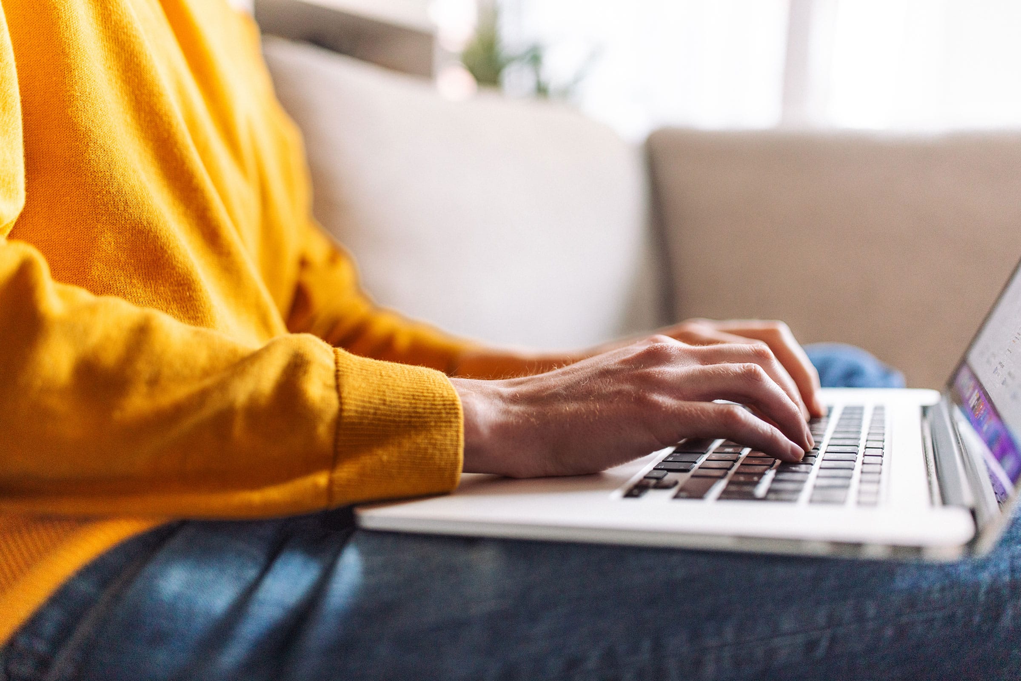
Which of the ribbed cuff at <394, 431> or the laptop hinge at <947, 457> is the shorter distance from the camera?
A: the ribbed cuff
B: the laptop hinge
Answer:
A
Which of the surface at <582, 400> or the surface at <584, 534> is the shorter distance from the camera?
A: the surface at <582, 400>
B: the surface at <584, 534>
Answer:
B
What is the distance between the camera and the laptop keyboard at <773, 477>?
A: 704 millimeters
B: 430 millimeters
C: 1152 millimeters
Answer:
B
